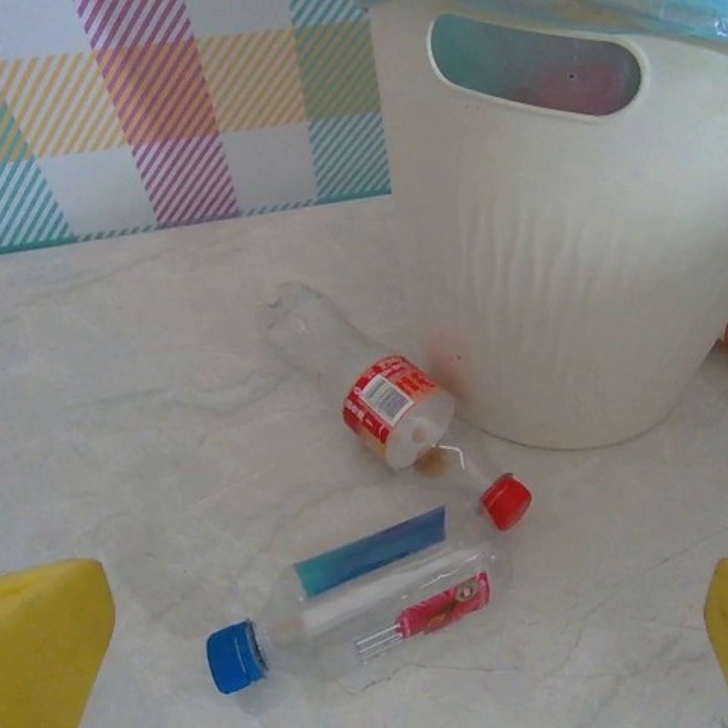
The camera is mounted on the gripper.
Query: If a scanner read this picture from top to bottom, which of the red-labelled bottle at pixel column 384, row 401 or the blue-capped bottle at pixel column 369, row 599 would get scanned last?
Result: The blue-capped bottle
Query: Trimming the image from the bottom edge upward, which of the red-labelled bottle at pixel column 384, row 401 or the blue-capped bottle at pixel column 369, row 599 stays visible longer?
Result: The red-labelled bottle
